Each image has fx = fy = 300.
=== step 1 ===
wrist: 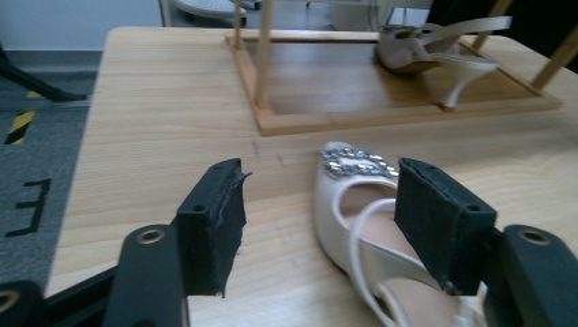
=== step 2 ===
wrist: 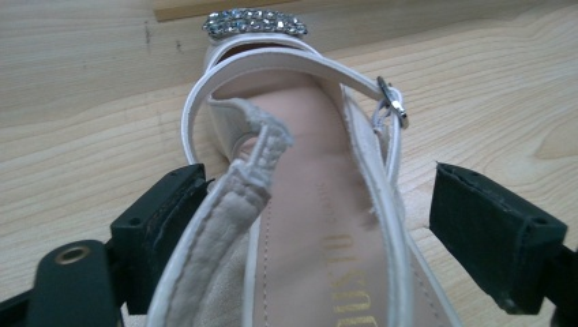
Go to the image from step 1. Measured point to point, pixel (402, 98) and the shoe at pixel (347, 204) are 0.221 m apart.
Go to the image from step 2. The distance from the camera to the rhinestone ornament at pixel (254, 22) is 0.159 m.
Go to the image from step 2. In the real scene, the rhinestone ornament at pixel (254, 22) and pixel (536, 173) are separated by 0.188 m, point to point.
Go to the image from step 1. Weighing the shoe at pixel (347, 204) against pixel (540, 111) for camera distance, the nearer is the shoe at pixel (347, 204).
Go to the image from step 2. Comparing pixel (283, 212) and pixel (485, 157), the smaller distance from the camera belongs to pixel (283, 212).
